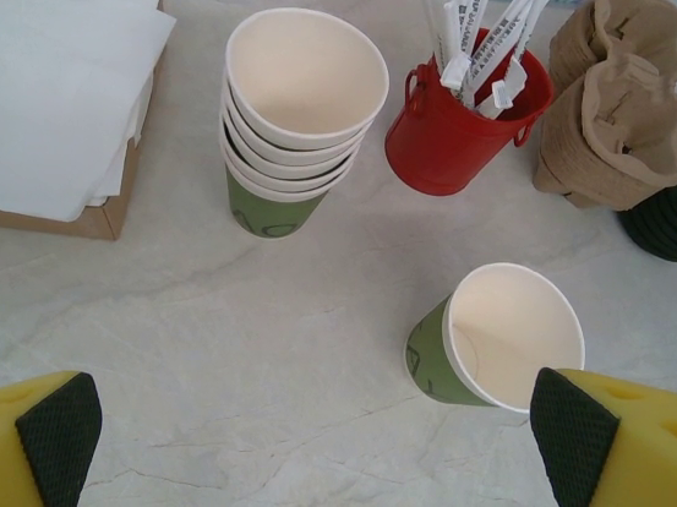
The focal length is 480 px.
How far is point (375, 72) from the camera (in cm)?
26.9
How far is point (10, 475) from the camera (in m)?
0.068
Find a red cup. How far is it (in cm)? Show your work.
Pixel: (442, 142)
Edges: (427, 63), (495, 155)
Apparent span = √((495 - 427)² + (155 - 63)²) = 114 px
Actual span ≈ 9.2 cm
Distance = focal length × actual span / apparent span = 480 × 9.2 / 114 = 38.7 cm
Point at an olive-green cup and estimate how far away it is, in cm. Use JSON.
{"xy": [480, 348], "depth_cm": 38.6}
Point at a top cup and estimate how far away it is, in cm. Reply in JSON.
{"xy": [309, 77], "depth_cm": 30.1}
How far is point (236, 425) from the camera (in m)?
0.330
